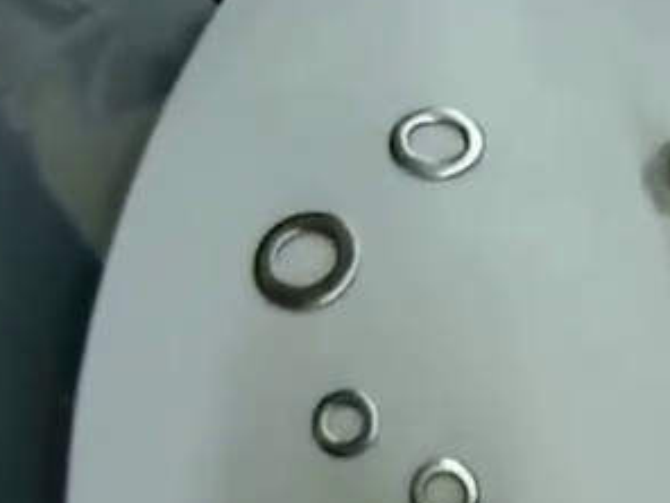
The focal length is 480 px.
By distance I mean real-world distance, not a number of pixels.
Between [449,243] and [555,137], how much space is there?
6.6cm

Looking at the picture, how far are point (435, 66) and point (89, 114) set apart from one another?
6.47 inches

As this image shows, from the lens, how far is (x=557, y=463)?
0.11 meters

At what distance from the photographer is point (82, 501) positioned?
130 millimetres

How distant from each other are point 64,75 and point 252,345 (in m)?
0.17

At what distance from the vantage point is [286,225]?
165 mm

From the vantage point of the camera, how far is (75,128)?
20.6 cm

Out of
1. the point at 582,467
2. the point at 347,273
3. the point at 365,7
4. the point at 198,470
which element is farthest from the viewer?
the point at 365,7

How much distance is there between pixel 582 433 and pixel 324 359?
0.256ft

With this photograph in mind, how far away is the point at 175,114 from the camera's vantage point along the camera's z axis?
0.21 meters

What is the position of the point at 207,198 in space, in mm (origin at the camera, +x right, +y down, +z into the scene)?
(-49, -22, 181)

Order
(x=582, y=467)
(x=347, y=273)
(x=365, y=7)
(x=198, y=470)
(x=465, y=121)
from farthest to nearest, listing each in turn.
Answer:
(x=365, y=7), (x=465, y=121), (x=347, y=273), (x=198, y=470), (x=582, y=467)

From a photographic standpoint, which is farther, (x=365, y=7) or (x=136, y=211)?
(x=365, y=7)

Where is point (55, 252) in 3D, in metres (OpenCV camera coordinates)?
(-0.120, -0.006, 0.183)

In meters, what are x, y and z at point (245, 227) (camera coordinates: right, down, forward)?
(-0.032, -0.009, 0.169)

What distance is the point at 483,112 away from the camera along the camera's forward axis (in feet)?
0.59

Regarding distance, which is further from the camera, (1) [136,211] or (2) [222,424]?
(1) [136,211]

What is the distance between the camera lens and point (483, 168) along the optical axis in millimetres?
165

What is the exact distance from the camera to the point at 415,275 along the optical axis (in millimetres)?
147

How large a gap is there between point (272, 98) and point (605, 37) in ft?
0.54

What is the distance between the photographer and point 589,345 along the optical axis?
126 mm

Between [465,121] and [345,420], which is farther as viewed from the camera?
[465,121]

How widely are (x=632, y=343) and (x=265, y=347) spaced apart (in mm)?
113
